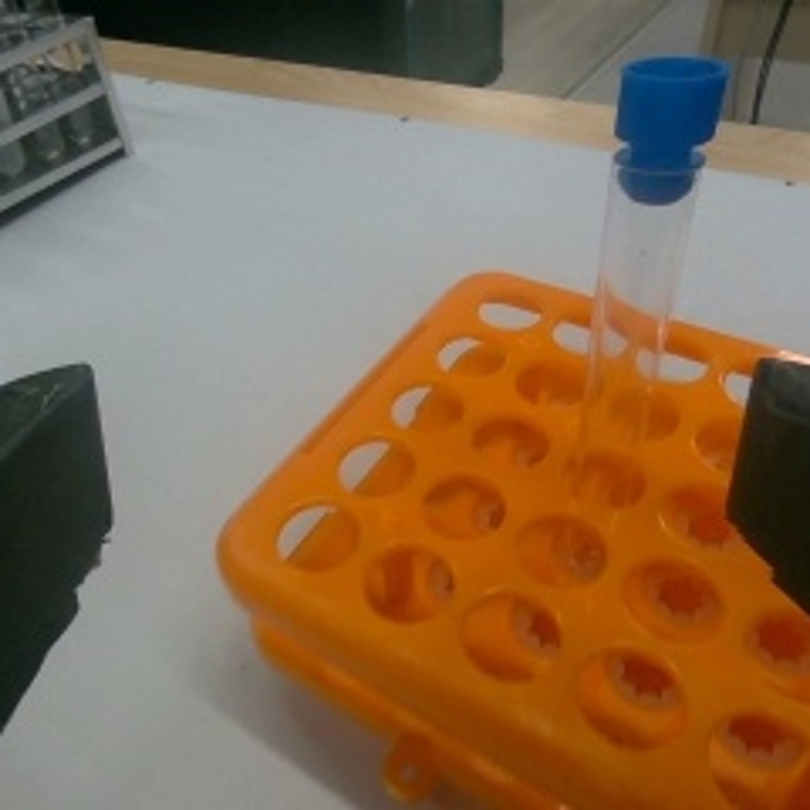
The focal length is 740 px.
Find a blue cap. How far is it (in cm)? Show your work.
Position in the image: (673, 86)
Edge pixels: (657, 205), (677, 58)
Size in pixels = sqrt((677 - 657)**2 + (205 - 58)**2) = 148 px
Actual size ~ 2.3 cm
Depth = focal length * actual size / size in pixels = 740 * 2.3 / 148 = 11.5 cm
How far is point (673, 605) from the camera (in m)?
0.14
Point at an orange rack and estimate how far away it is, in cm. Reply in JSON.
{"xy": [555, 632], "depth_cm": 13.6}
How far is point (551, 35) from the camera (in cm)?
249.2
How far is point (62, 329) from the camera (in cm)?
30.2
